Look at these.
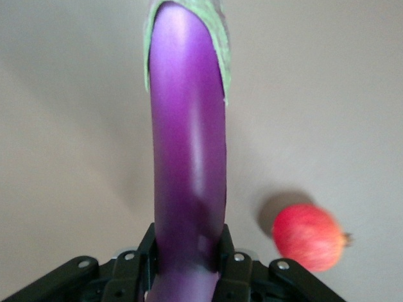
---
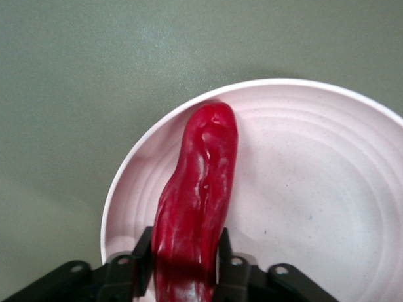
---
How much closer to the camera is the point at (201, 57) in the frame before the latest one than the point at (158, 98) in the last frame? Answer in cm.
5.3 centimetres
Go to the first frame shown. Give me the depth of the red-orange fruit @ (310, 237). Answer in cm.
approx. 26.3 centimetres
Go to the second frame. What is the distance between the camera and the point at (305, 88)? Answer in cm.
approx. 13.1 centimetres
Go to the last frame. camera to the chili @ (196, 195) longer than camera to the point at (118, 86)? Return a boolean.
false
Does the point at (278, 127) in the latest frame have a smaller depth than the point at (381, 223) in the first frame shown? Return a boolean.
true
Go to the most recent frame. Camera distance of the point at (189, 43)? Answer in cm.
approx. 15.3 centimetres
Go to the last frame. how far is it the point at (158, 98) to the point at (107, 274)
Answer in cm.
approx. 10.1 centimetres
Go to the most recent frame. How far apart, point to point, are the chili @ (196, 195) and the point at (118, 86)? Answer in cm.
approx. 8.8 centimetres
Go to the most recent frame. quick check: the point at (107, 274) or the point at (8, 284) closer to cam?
the point at (107, 274)
